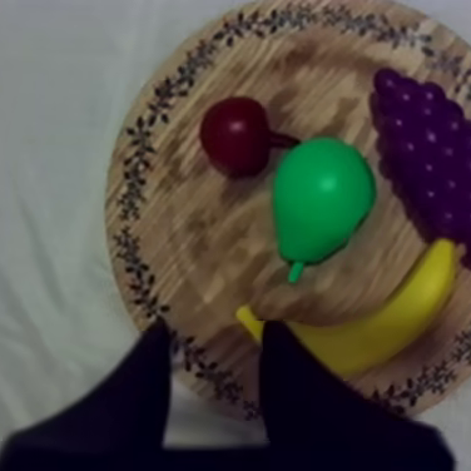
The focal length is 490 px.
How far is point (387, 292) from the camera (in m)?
0.319
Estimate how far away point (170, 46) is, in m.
0.382
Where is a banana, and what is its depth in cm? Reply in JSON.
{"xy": [353, 346], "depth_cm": 29.3}
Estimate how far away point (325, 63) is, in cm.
33.3
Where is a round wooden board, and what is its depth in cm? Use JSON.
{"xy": [292, 54], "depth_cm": 34.0}
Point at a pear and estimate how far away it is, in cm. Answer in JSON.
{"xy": [323, 182], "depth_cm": 27.6}
